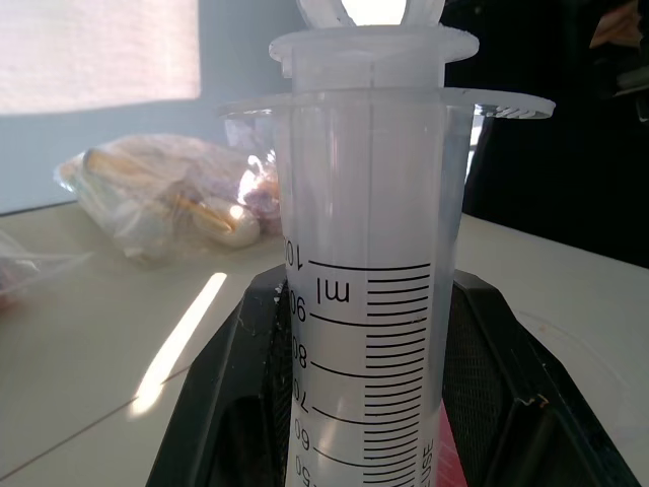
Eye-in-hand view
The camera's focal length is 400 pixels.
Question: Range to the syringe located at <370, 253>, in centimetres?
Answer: around 7.1 centimetres

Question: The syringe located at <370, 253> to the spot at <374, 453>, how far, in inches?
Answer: around 1.7 inches

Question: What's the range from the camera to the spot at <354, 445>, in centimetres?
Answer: around 8.3 centimetres

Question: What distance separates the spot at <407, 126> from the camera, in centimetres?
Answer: around 6.6 centimetres

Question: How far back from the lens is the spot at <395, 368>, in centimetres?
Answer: around 7.7 centimetres

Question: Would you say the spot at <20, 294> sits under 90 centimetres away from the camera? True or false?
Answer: true

